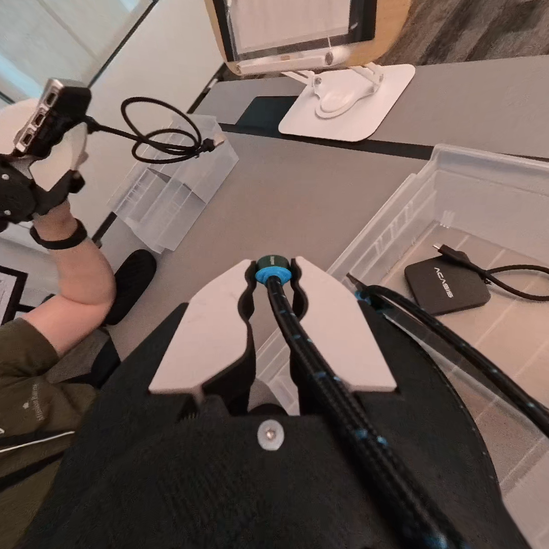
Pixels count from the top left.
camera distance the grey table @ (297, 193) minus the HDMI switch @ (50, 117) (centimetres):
18.0
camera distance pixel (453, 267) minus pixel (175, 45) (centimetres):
-210.5
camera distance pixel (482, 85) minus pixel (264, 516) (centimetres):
28.3
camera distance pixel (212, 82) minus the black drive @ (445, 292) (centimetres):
241.1
